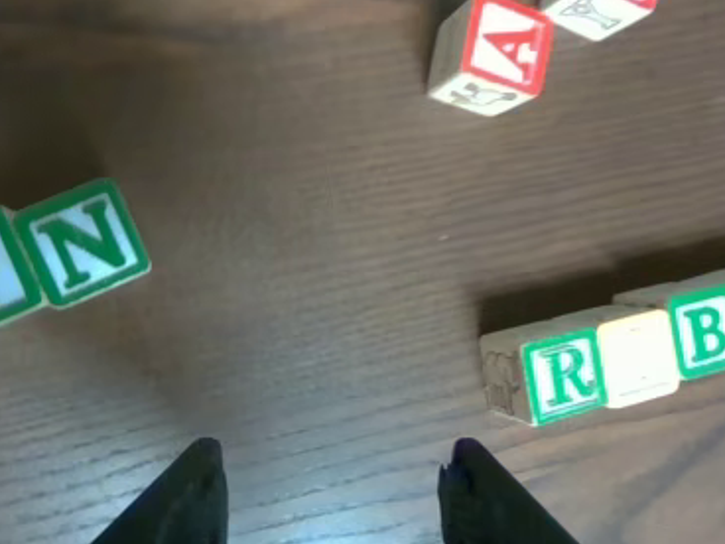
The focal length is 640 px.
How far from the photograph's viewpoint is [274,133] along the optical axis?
222 millimetres

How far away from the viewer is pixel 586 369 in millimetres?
222

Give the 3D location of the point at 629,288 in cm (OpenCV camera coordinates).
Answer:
(10.7, 0.7, 26.4)

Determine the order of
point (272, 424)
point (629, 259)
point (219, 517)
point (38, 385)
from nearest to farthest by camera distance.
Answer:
point (219, 517)
point (38, 385)
point (272, 424)
point (629, 259)

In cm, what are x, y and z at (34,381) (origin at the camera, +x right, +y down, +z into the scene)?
(-10.4, 3.5, 19.8)

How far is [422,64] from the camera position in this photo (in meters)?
0.238

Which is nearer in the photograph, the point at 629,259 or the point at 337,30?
the point at 337,30

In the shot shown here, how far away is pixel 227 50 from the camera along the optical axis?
0.712 feet

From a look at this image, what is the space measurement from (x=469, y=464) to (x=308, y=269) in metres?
0.146

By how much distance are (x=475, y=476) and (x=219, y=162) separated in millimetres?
162

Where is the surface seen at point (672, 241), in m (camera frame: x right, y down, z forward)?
(0.128, -0.013, 0.270)

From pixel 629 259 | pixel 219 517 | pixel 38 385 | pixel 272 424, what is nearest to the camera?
pixel 219 517

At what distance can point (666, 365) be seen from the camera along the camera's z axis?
23.2cm

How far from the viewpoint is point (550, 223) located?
0.254 metres

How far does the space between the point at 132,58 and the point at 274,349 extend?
10.9 cm

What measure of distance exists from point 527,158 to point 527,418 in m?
0.099

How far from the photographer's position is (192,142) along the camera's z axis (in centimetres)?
21.3

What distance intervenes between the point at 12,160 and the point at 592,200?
0.212m

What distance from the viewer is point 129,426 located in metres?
0.207

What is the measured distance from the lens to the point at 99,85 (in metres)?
0.205

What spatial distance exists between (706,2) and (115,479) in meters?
0.301

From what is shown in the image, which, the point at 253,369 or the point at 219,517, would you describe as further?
the point at 253,369

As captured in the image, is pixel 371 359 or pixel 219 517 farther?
pixel 371 359
